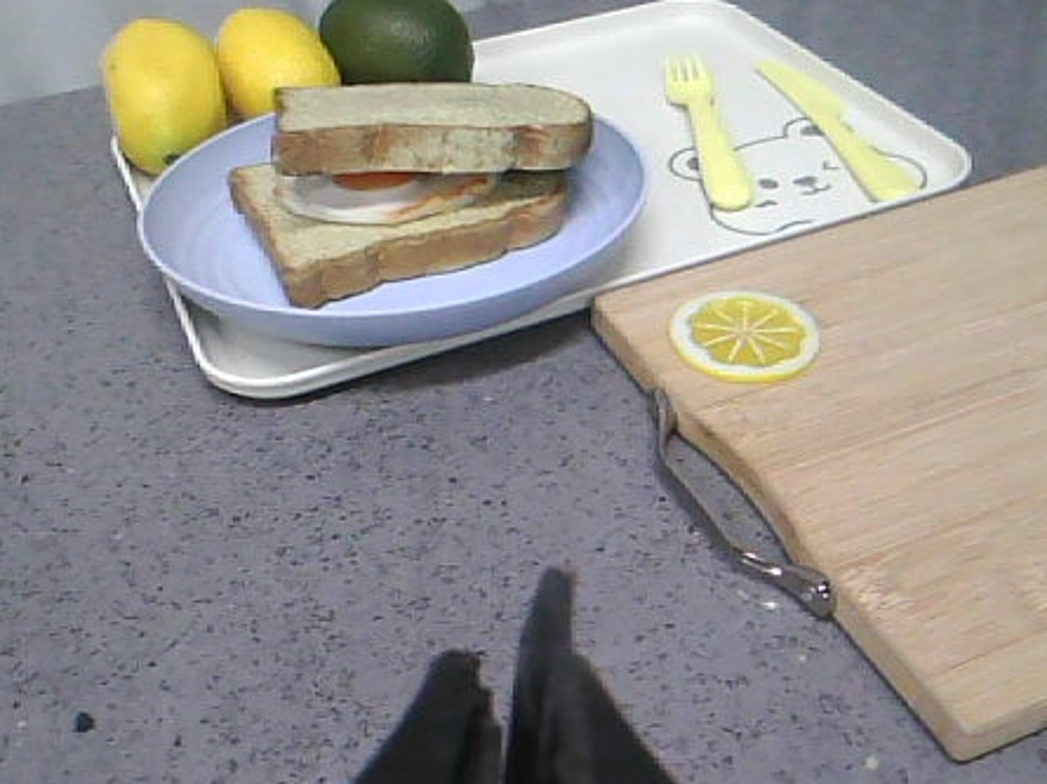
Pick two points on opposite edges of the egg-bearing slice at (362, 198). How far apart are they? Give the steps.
Actual size ≈ 8.7 cm
Endpoints: (283, 200), (481, 197)
Apparent size = √((481 - 283)² + (200 - 197)²) = 198 px
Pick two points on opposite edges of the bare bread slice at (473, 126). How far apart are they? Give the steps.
Actual size ≈ 13.4 cm
Endpoints: (276, 129), (591, 125)
Apparent size = √((591 - 276)² + (129 - 125)²) = 315 px
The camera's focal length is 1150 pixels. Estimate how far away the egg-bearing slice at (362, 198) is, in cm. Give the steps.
Depth = focal length · actual size / apparent size = 1150 · 8.7 / 198 = 50.5 cm
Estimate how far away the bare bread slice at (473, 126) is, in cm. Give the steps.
Depth = focal length · actual size / apparent size = 1150 · 13.4 / 315 = 48.9 cm
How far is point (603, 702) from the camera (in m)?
0.107
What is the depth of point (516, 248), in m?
0.512
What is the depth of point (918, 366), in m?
0.440
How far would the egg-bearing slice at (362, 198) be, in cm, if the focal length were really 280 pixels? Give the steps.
Depth = focal length · actual size / apparent size = 280 · 8.7 / 198 = 12.3 cm
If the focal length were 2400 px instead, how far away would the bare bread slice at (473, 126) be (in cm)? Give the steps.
Depth = focal length · actual size / apparent size = 2400 · 13.4 / 315 = 102.1 cm
